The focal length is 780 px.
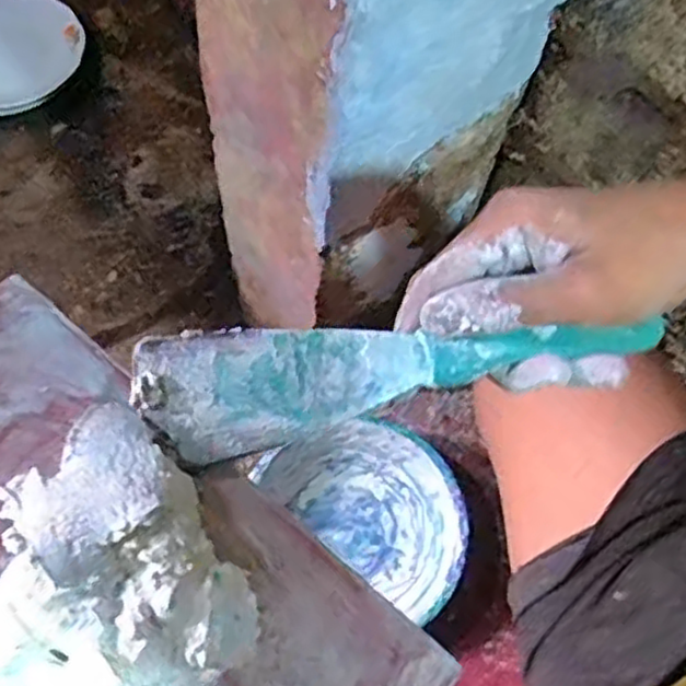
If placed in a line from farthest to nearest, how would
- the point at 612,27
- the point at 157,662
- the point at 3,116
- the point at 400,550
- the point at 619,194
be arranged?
1. the point at 3,116
2. the point at 400,550
3. the point at 612,27
4. the point at 619,194
5. the point at 157,662

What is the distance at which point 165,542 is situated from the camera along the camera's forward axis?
0.240 m

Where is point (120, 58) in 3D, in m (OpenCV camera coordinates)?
(-0.294, -0.377, 1.027)

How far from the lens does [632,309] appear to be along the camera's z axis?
28.2 centimetres

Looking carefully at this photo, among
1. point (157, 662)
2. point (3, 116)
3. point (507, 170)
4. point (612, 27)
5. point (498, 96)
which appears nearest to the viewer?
point (157, 662)

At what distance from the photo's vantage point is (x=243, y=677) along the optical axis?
26.1cm

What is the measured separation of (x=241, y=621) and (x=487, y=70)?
37.5 cm

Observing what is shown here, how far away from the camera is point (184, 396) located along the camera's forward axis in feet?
0.891

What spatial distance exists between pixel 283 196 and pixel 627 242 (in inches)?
12.10

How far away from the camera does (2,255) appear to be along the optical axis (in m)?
0.937

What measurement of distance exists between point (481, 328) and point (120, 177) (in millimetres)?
802

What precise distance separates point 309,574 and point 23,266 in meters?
0.775

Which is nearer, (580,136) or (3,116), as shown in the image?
(580,136)

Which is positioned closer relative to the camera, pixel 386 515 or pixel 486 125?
pixel 486 125

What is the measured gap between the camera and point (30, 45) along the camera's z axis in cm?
101.9

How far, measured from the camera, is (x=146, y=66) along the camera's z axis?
102.1cm

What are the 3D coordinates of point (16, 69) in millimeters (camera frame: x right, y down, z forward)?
(-422, -354, 1002)

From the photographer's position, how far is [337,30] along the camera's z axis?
36.9 cm

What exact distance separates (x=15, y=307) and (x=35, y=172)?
81.7 cm

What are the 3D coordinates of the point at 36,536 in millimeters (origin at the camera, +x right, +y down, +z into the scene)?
(-91, 57, 229)

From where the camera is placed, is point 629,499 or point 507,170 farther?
point 507,170

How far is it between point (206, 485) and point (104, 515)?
41 mm

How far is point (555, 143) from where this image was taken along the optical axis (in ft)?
1.906
